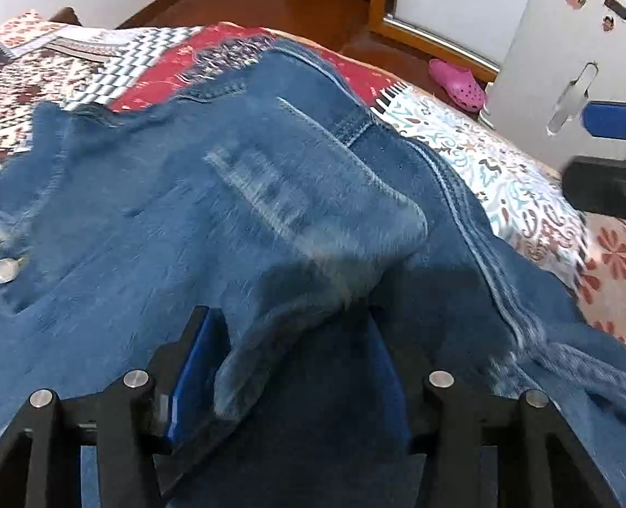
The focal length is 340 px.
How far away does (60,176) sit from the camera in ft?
0.562

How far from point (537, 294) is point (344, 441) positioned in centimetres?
10.7

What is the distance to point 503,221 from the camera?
16.5 centimetres

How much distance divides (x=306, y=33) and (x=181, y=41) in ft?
3.247

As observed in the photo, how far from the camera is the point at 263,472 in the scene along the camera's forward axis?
0.334ft

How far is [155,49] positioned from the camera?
271mm

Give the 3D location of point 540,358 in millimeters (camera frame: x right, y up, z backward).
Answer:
(98, -47, -116)

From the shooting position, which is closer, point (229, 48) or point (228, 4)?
point (229, 48)

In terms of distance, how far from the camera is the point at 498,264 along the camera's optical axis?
138mm

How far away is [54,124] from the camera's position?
175 mm

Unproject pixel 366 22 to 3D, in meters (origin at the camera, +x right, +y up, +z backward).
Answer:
(0.224, 0.884, -1.067)

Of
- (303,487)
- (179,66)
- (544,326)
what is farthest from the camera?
(179,66)

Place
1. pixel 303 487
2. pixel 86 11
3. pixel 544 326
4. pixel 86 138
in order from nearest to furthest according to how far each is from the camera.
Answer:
pixel 303 487 → pixel 544 326 → pixel 86 138 → pixel 86 11

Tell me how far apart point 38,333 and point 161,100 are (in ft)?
0.617

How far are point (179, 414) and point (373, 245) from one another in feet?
0.271

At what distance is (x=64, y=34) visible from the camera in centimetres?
34.5

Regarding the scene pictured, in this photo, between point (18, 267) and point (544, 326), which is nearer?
point (544, 326)

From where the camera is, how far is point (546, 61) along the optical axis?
0.498m

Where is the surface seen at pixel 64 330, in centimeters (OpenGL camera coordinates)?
(-12.6, -4.2, -13.6)

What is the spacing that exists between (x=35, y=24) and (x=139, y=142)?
1.801 ft

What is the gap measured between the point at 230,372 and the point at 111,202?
133 millimetres

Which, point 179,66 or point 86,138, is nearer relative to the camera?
point 86,138

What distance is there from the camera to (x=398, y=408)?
74mm
